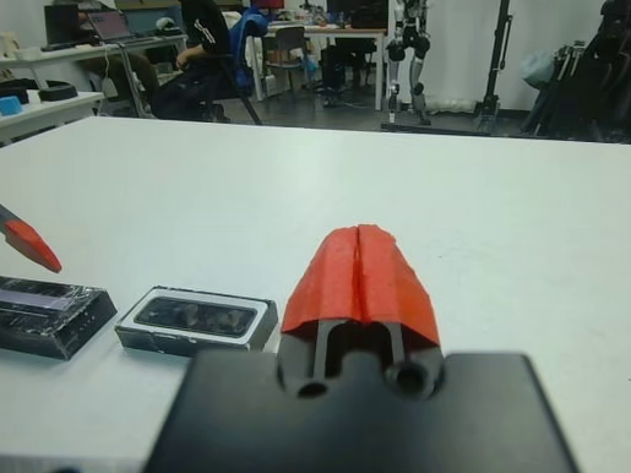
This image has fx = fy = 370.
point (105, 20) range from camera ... 2.94 m
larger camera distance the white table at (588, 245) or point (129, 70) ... point (129, 70)
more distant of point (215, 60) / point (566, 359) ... point (215, 60)
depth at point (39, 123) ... 1.17 m
